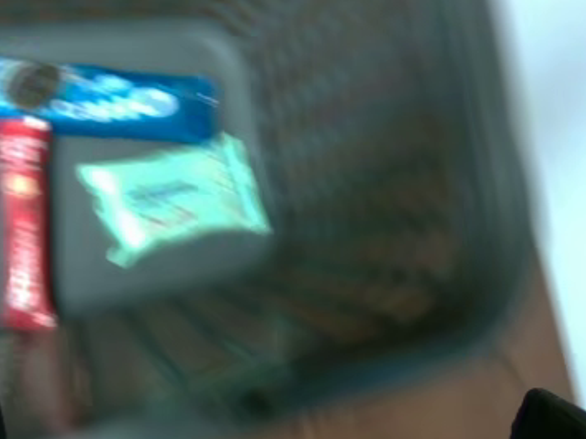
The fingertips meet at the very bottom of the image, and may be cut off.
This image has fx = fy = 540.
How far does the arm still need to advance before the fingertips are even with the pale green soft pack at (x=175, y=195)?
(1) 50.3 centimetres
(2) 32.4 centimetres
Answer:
2
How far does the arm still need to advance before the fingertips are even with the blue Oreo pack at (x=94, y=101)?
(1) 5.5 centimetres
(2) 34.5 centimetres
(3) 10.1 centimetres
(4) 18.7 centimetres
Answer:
2
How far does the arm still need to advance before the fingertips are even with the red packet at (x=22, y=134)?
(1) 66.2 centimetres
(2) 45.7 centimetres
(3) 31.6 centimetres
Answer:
3
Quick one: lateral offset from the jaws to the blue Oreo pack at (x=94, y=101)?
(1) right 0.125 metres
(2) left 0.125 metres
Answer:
2
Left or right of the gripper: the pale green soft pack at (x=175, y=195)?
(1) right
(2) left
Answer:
2
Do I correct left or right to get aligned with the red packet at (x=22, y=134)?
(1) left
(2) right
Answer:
1
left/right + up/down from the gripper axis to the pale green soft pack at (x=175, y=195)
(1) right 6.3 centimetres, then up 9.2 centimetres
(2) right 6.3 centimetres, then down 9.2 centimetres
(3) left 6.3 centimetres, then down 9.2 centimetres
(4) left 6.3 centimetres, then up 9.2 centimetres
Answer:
3
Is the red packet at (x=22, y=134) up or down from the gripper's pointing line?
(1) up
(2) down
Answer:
2
